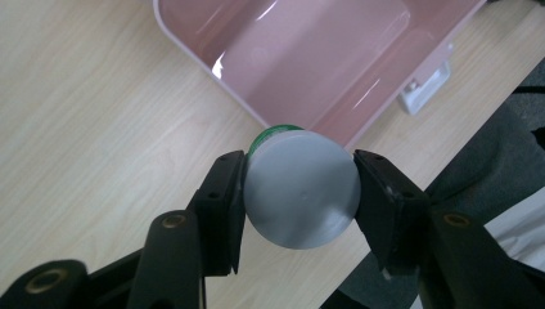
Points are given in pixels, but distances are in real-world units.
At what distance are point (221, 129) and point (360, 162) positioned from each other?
22.7 centimetres

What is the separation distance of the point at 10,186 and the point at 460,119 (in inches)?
19.97

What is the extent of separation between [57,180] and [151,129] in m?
0.112

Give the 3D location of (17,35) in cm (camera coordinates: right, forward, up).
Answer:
(-25.1, 27.3, 11.7)

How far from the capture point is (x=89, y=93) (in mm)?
287

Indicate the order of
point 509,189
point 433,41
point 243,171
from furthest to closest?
point 509,189 → point 433,41 → point 243,171

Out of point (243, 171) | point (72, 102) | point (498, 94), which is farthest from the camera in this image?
point (498, 94)

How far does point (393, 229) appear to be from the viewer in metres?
0.073

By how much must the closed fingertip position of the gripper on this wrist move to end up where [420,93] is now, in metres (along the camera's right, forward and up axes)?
(0.101, 0.094, 0.053)

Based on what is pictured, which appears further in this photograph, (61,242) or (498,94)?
(498,94)

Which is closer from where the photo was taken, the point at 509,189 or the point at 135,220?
the point at 135,220

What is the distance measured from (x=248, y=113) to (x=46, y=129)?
0.685ft

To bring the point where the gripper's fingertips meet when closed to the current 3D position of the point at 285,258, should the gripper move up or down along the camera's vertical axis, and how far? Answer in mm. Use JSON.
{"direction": "down", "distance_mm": 114}

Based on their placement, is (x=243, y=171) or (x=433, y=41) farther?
(x=433, y=41)

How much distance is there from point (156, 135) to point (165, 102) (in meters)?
0.037

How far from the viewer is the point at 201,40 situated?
11.38 inches

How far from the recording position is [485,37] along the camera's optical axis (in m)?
0.327

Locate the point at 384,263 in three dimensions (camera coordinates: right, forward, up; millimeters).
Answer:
(31, 78, -30)

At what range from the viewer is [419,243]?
7.5cm

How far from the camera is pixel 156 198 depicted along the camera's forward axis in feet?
1.000

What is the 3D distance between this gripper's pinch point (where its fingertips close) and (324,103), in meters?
0.213

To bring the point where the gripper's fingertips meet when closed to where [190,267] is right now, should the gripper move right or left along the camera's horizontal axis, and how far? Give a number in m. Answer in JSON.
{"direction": "left", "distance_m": 0.026}

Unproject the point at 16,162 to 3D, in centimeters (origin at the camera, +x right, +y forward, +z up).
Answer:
(-26.5, 28.6, -0.8)

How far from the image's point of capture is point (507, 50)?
1.088ft

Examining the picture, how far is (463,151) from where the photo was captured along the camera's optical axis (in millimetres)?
416

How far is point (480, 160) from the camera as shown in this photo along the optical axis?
0.419 meters

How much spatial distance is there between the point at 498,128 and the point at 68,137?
567 millimetres
